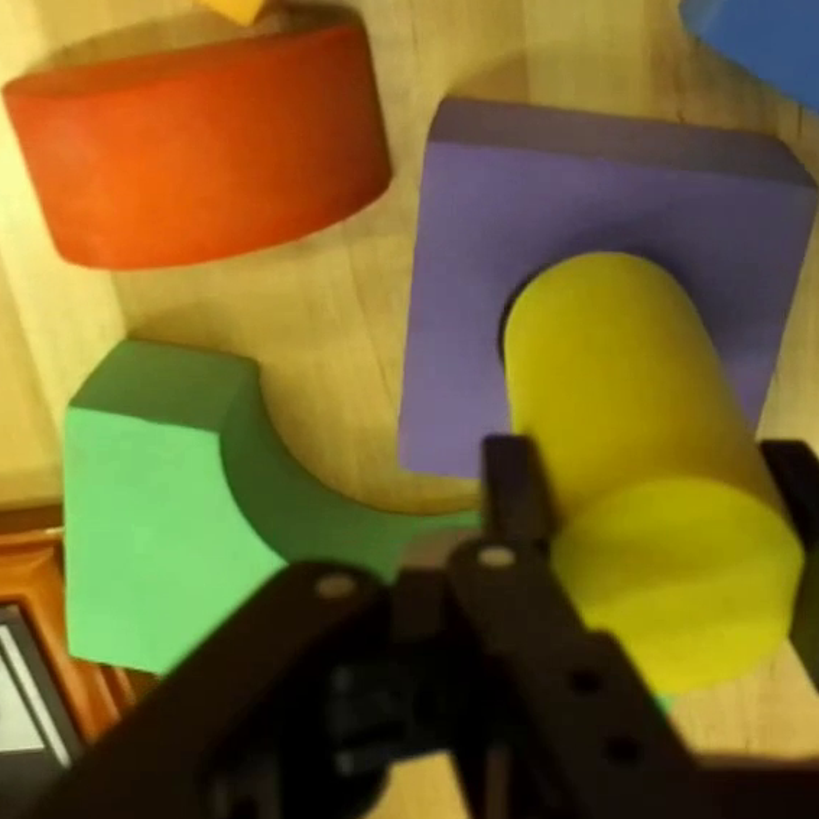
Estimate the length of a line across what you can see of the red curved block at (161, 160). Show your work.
True size ≈ 7.3 cm
Edge pixels: (33, 182), (382, 124)
Size in pixels = sqrt((382 - 33)^2 + (182 - 124)^2) = 354 px
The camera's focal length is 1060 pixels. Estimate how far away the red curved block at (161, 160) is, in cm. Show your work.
Distance = focal length * true size / size in pixels = 1060 * 7.3 / 354 = 21.9 cm
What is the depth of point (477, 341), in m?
0.219
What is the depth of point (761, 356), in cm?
21.3
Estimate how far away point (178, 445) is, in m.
0.238
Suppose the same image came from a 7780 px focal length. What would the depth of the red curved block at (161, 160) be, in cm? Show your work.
Distance = focal length * true size / size in pixels = 7780 * 7.3 / 354 = 160.4 cm
